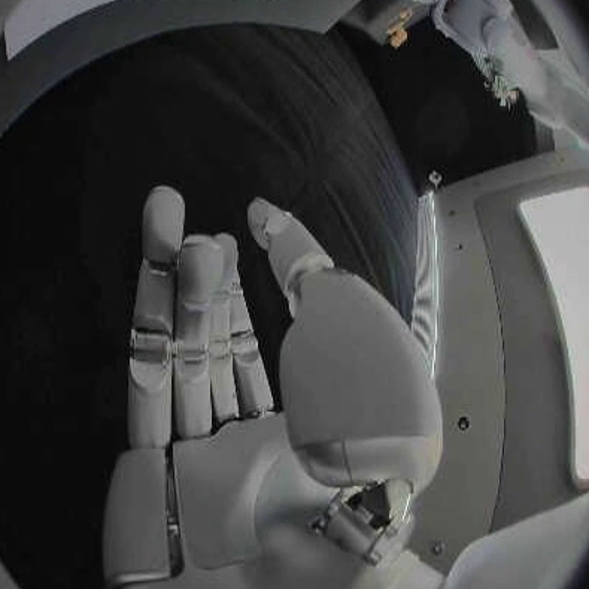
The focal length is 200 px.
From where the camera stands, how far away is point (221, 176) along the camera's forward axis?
0.60 m

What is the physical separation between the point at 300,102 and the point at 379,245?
0.90 m

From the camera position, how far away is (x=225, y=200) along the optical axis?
0.61m

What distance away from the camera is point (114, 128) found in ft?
1.14

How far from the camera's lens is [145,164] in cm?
42.5

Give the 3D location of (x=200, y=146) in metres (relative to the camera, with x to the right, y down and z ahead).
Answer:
(-0.300, -0.393, 0.549)

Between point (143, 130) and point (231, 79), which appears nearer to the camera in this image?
point (143, 130)

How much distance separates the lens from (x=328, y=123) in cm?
107.2

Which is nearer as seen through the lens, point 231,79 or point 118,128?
point 118,128

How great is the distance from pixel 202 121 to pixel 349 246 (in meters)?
0.85

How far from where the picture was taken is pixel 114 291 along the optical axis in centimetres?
34.2

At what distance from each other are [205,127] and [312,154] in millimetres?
556

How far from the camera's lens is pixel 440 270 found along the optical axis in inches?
72.64

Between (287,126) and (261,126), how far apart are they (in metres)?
0.16

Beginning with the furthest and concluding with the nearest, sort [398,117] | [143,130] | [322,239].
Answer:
[398,117] > [322,239] > [143,130]

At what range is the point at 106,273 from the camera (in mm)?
341

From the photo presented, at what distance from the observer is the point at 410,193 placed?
7.145ft

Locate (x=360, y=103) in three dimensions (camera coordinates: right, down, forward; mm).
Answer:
(616, -1359, 1460)

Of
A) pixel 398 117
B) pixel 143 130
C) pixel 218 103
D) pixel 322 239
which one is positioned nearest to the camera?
pixel 143 130

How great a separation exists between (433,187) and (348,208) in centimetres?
214.0

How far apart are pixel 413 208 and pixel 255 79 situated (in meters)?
2.20

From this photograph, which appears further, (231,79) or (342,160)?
(342,160)

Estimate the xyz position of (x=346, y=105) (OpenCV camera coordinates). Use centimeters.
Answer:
(42.5, -115.8, 127.3)
